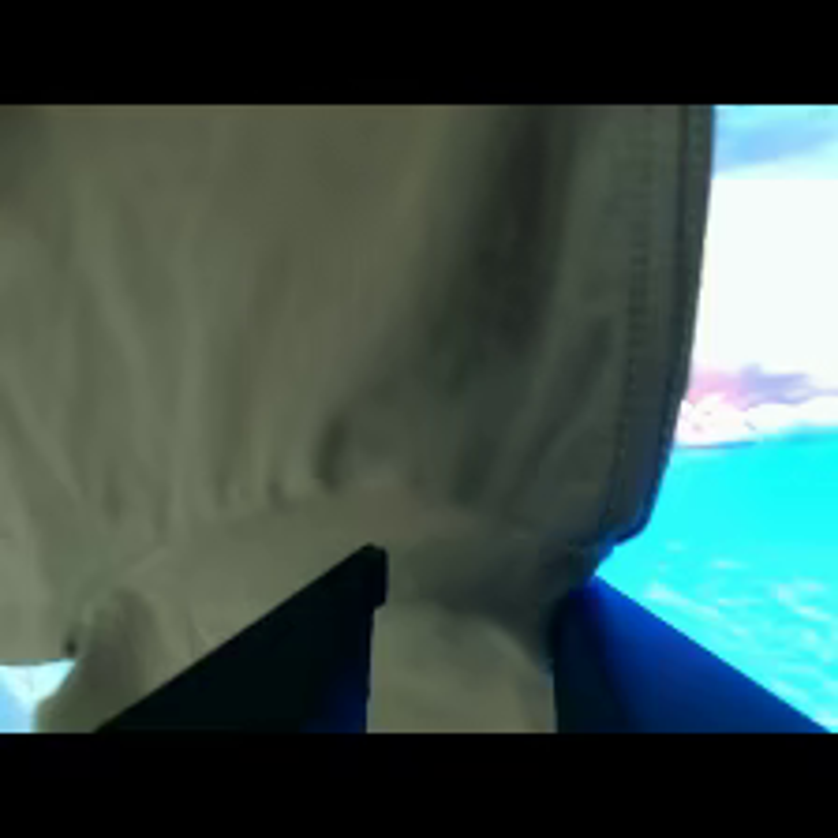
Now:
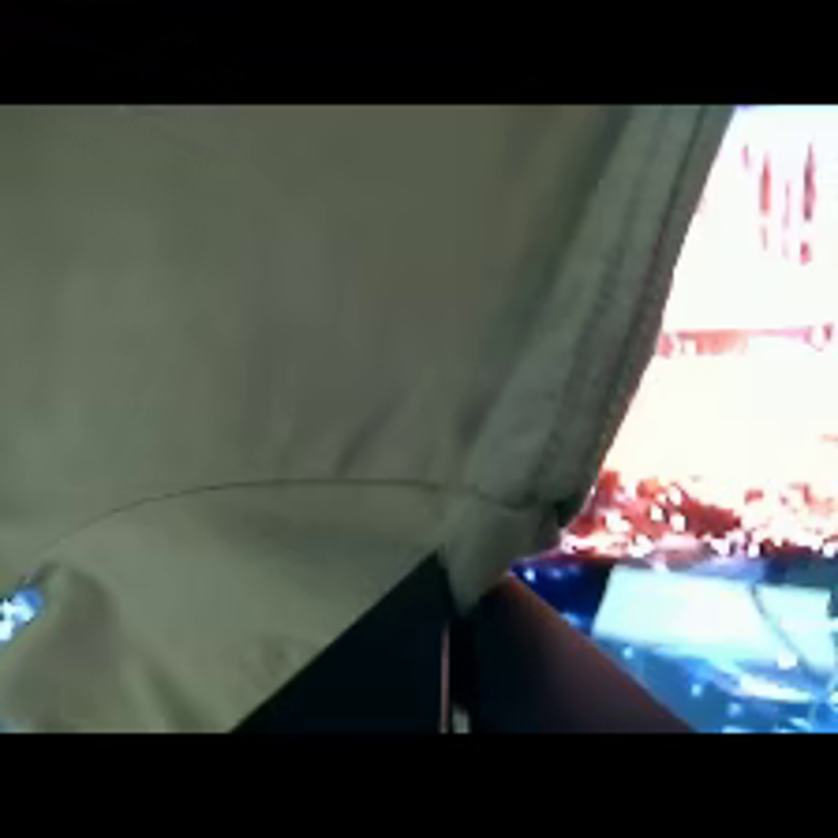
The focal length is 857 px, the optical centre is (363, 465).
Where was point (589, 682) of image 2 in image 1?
on the gripper
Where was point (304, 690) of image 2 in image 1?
on the gripper
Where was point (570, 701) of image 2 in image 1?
on the gripper
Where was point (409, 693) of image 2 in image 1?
on the gripper
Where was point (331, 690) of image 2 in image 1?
on the gripper
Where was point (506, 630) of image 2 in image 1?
on the gripper
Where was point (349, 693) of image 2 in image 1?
on the gripper
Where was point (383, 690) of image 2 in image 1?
on the gripper
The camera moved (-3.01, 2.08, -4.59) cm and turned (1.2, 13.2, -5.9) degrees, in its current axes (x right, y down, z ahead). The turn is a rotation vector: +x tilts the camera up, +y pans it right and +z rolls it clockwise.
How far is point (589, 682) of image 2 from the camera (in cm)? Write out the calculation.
In image 1: it moves with the camera, so can't triangulate
Estimated depth ≈ 11.0 cm
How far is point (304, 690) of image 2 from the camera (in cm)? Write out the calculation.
In image 1: it moves with the camera, so can't triangulate
Estimated depth ≈ 10.9 cm
